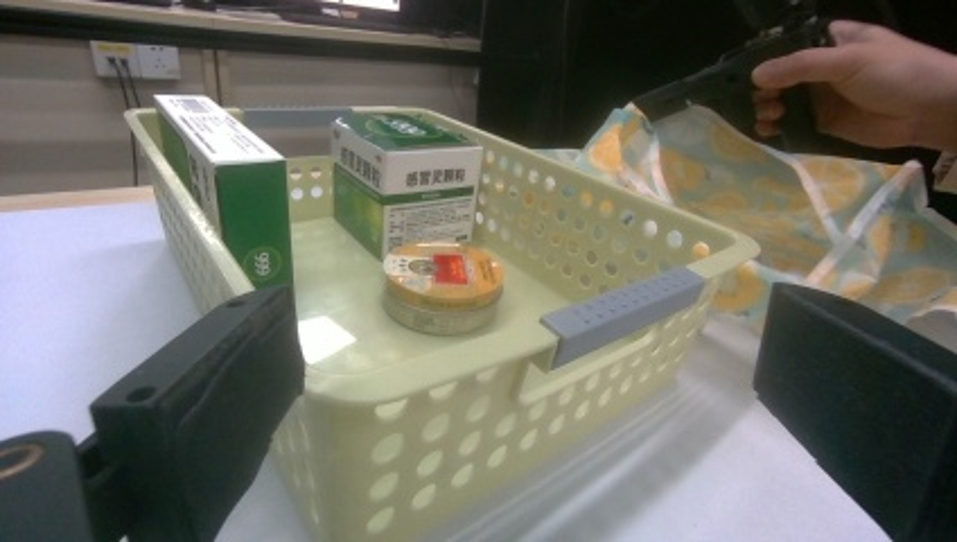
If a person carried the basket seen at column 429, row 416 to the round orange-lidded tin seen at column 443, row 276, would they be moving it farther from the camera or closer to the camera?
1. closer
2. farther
2
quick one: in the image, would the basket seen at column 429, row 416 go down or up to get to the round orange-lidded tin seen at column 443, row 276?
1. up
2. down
1
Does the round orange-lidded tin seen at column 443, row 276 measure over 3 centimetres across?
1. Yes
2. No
1
